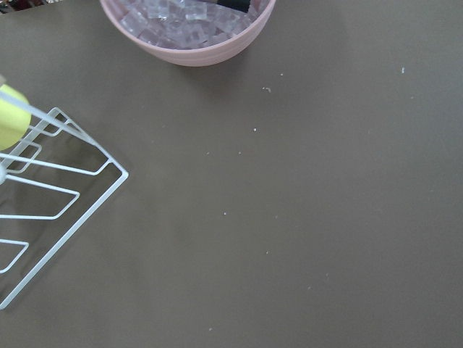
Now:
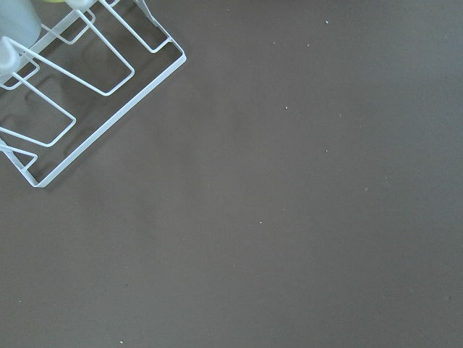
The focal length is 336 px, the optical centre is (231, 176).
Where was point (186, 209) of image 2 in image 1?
[136, 322]
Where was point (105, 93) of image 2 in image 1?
[54, 217]
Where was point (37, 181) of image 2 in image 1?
out of view
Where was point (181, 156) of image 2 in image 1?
[129, 269]
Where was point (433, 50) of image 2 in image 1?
[358, 145]
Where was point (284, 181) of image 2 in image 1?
[228, 286]
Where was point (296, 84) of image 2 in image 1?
[232, 190]
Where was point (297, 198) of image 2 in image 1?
[242, 302]
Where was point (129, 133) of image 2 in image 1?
[79, 250]
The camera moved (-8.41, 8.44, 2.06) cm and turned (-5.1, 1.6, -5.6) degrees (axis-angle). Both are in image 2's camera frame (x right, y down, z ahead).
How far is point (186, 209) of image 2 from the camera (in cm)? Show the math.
Same point in image 1: (136, 322)
Lens distortion: small
Without the rotation = (136, 322) rotated by (5.1, -1.6, 5.6) degrees = (117, 279)
Disparity in y = 279 − 209 = 70 px
Pixels from centre = 279 − 176 = 103 px
Depth = (focal length × move down − pixels from centre × move ahead) / disparity = (336 × 8.44 − 103 × 2.06) / 70 = (2835.84 − 212.18) / 70 = 2623.66 / 70 = 37.5 cm
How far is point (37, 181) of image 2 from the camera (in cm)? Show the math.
Same point in image 1: out of view, so can't triangulate
Estimated depth ≈ 39.0 cm
